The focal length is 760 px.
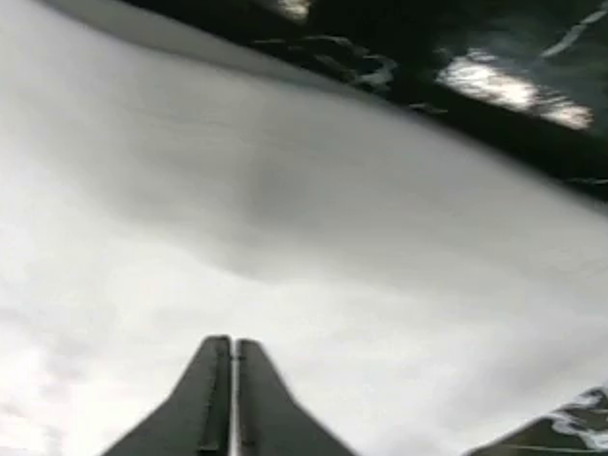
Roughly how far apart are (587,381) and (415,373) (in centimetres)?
3.9

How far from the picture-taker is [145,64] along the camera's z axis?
4.55 inches

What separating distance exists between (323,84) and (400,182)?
0.02 metres

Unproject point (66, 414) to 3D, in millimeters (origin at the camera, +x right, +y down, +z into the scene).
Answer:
(-94, 74, 291)

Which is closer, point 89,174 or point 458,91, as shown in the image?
point 458,91

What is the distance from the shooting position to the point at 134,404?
258mm

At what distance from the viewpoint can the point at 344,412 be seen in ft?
0.68

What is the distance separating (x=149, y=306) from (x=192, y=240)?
0.130 feet

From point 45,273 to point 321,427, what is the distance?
11.4 cm

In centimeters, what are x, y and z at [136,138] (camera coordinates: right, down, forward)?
(-3.0, -1.6, 13.2)

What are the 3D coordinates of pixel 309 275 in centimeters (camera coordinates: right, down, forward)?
(0.1, 1.0, 15.6)

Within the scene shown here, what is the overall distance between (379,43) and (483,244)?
4.2 cm

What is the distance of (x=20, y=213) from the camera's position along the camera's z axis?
16.5 centimetres

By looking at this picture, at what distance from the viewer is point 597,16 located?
0.10 meters

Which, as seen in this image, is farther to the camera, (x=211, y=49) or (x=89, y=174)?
(x=89, y=174)

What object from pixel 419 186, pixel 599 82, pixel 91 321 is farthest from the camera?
pixel 91 321

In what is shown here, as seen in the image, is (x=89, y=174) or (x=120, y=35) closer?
(x=120, y=35)

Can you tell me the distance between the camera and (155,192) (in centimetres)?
14.5

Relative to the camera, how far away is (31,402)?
290mm

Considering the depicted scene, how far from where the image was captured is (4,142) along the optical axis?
0.473ft

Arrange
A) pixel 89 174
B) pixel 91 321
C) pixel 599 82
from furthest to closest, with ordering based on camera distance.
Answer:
pixel 91 321 → pixel 89 174 → pixel 599 82

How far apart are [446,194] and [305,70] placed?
3.0 cm

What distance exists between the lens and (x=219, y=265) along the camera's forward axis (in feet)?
0.53
